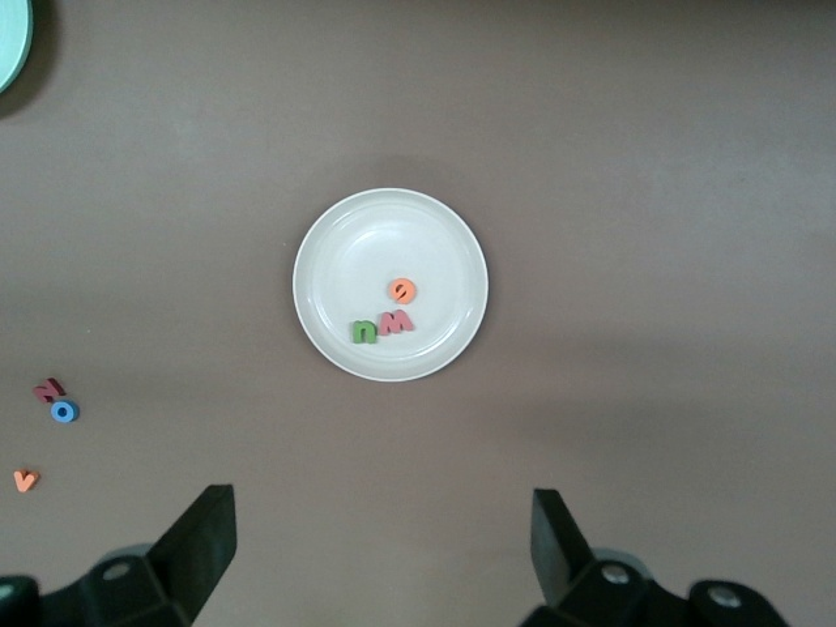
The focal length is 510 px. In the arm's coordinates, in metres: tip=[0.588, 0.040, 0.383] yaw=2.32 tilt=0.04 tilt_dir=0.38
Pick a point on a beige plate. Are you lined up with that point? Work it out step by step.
Beige plate: pixel (338, 248)
Where the gripper would land: (412, 316)
Offset right in the image ≈ -0.075 m
Offset up in the image ≈ 0.072 m
Image right, in the arm's axes = (cos(yaw), sin(yaw)) = (cos(2.32), sin(2.32)) = (-0.681, 0.732)
Image up, in the arm's axes = (-sin(yaw), cos(yaw)) = (-0.732, -0.681)
Move = offset right × image right + offset up × image up = -0.075 × (-0.681, 0.732) + 0.072 × (-0.732, -0.681) = (-0.002, -0.104) m
Target = tip + move = (0.588, 0.040) + (-0.002, -0.104) = (0.586, -0.064) m
Distance to move = √((-0.002)² + (-0.104)²) = 0.104 m
Lined up (within 0.02 m)? 0.104 ≥ 0.02, so no
